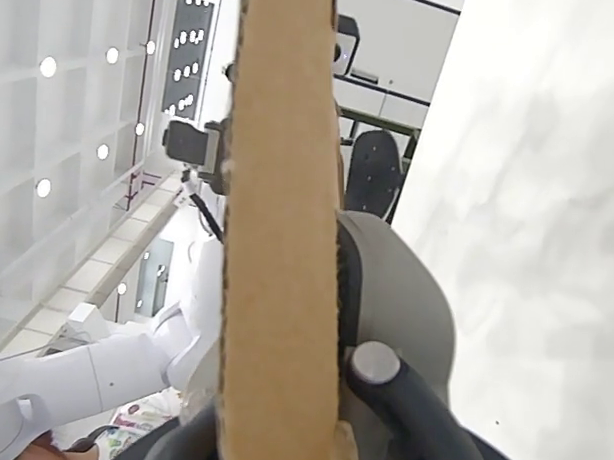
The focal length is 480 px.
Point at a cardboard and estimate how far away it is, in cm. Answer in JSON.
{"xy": [288, 452], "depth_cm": 7.3}
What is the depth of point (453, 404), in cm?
40.5
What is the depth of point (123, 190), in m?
6.64
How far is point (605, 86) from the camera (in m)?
0.28
